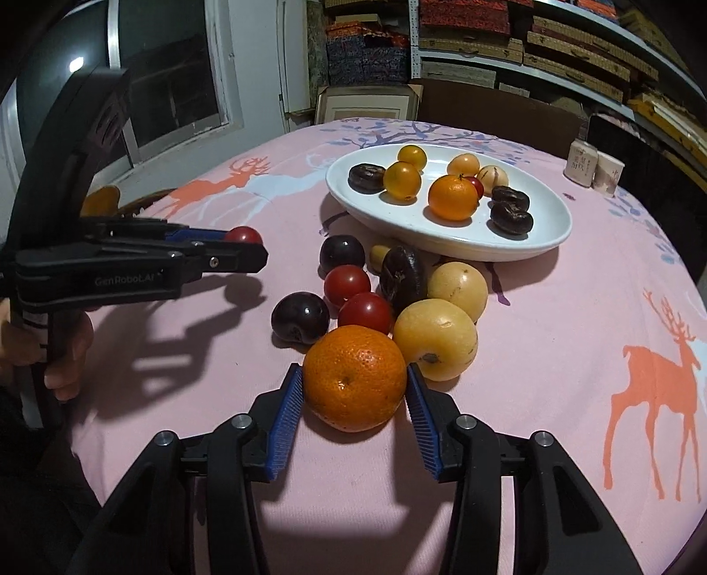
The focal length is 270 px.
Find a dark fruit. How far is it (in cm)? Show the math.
Pixel: (300, 316)
Edge pixels: (272, 313), (329, 321)
Size in the image = sqrt((329 - 272)^2 + (321 - 313)^2) = 58 px
Physical size ≈ 3.3 cm
Depth = focal length * physical size / size in the image = 270 * 3.3 / 58 = 15.4 cm
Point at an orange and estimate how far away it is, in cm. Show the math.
Pixel: (354, 374)
Edge pixels: (303, 378), (406, 378)
Size in the image = 406 - 303 = 103 px
Physical size ≈ 4.3 cm
Depth = focal length * physical size / size in the image = 270 * 4.3 / 103 = 11.3 cm
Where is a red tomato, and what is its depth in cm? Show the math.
Pixel: (366, 310)
Edge pixels: (342, 307), (391, 316)
Size in the image = sqrt((391 - 342)^2 + (316 - 307)^2) = 50 px
Physical size ≈ 2.7 cm
Depth = focal length * physical size / size in the image = 270 * 2.7 / 50 = 14.6 cm
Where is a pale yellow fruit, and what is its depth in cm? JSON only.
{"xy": [433, 332], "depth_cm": 11.8}
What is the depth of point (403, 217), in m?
0.233
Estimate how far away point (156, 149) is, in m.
0.874
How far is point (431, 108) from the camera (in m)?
1.105
